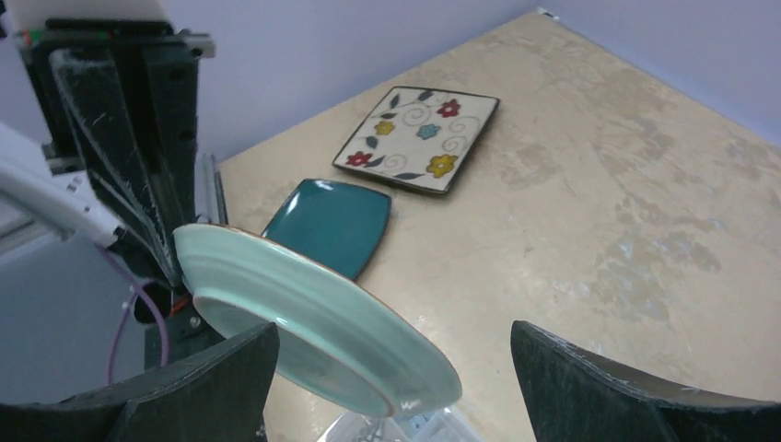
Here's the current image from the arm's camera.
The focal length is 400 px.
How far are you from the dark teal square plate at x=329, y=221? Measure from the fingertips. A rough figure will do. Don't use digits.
forty-five centimetres
